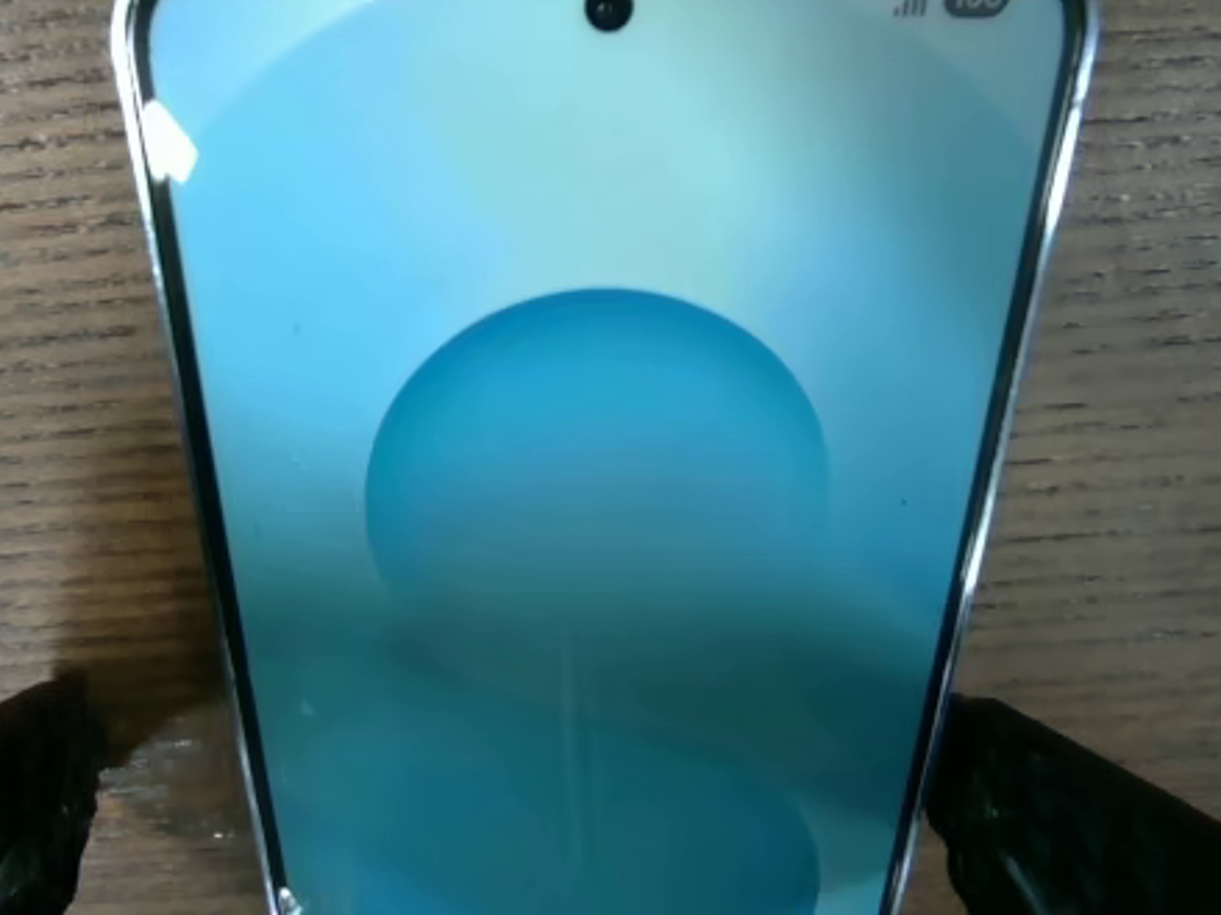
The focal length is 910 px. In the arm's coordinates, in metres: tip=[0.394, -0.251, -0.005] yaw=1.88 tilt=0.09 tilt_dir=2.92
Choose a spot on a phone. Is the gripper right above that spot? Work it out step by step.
Phone: pixel (604, 187)
Spot straight below the gripper: (520, 736)
Offset right in the image ≈ 0.007 m
Offset up in the image ≈ 0.058 m
Image right, in the arm's axes = (cos(yaw), sin(yaw)) = (cos(1.88), sin(1.88)) = (-0.304, 0.953)
Image up, in the arm's axes = (-sin(yaw), cos(yaw)) = (-0.953, -0.304)
Move = offset right * image right + offset up * image up = 0.007 * (-0.304, 0.953) + 0.058 * (-0.953, -0.304) = (-0.057, -0.011) m
New position = tip + move = (0.394, -0.251) + (-0.057, -0.011) = (0.337, -0.262) m
Distance to move = sqrt((-0.057)^2 + (-0.011)^2) = 0.058 m
Lined up (within 0.02 m)? 0.058 >= 0.02, so no
